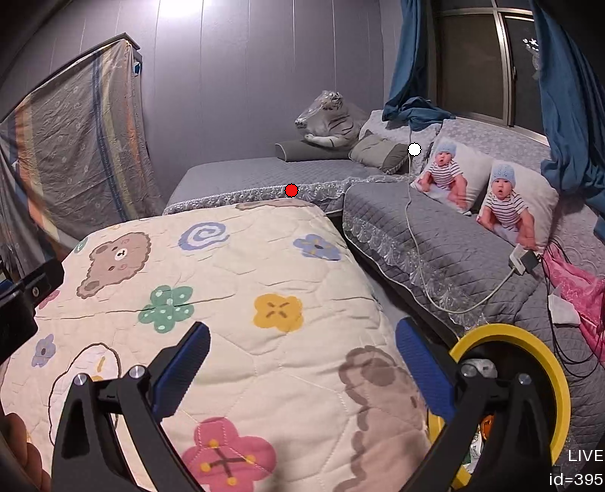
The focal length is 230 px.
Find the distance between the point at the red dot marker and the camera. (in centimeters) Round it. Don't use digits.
one hundred thirteen centimetres
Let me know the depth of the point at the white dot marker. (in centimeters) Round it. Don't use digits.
one hundred thirty-four centimetres
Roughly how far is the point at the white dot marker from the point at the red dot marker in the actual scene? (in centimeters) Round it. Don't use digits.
ninety-four centimetres
